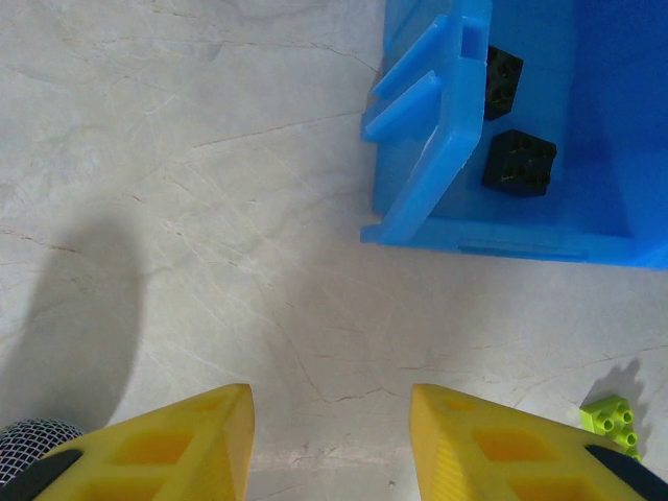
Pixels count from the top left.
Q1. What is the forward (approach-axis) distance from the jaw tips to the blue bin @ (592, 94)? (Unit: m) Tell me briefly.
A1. Something like 0.195 metres.

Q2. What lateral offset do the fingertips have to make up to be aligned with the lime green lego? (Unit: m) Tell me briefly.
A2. 0.185 metres to the right, roughly.

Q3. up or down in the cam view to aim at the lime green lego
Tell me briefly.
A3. Down, in its own frame.

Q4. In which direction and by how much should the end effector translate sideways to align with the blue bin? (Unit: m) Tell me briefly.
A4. My estimate is 0.160 metres to the right.

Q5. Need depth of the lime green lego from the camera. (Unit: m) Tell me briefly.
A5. I'd estimate 0.267 metres.

